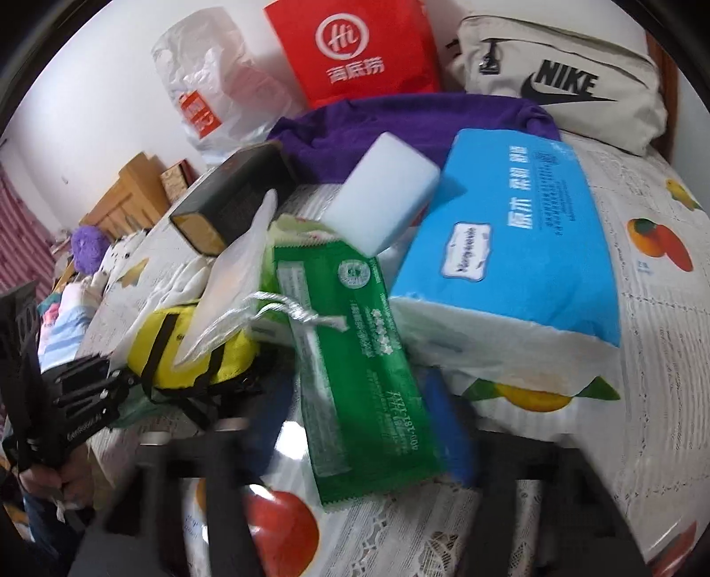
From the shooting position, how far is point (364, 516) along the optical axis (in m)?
0.09

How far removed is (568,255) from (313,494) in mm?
148

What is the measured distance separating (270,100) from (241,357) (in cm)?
46.4

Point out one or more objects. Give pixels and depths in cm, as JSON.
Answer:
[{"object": "white sponge block", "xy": [386, 195], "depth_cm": 10.8}, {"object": "green wipes packet", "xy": [364, 355], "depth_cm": 11.2}, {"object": "blue tissue pack", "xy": [519, 231], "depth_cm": 8.8}, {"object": "purple towel", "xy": [400, 124], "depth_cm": 31.6}]

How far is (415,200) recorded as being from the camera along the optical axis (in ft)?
0.35

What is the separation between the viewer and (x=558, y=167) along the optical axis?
0.341 ft

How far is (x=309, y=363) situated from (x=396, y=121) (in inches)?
14.48

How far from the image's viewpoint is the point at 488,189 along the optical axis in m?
0.11

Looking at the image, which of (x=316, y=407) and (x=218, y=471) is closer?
(x=218, y=471)

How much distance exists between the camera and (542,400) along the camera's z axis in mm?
101

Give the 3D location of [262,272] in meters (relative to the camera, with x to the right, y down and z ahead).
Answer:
(-0.043, -0.013, 0.113)

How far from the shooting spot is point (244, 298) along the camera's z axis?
107mm

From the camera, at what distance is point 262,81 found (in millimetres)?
343

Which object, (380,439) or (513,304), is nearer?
(513,304)

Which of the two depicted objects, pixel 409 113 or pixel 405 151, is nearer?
pixel 405 151

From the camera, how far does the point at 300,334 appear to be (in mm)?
112

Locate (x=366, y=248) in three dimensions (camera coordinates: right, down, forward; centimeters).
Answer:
(0.3, -2.3, 11.7)

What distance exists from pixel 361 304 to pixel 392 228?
0.04 meters
